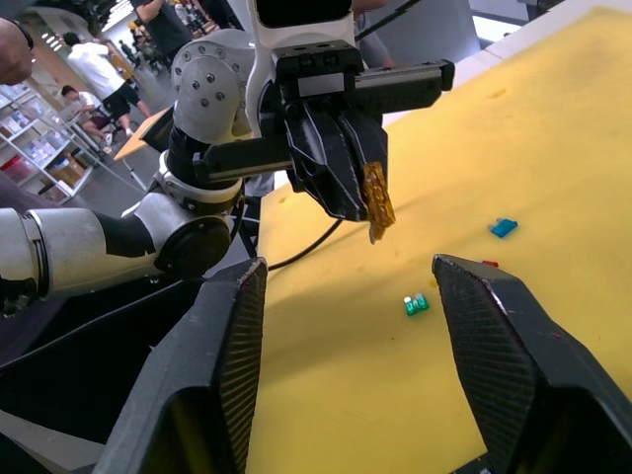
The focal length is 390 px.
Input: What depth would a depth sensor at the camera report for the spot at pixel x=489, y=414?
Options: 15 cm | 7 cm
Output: 7 cm
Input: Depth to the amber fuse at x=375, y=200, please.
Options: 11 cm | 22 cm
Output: 11 cm
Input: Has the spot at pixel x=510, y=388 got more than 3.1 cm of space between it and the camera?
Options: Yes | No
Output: Yes
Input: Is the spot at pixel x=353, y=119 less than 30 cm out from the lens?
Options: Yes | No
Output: Yes
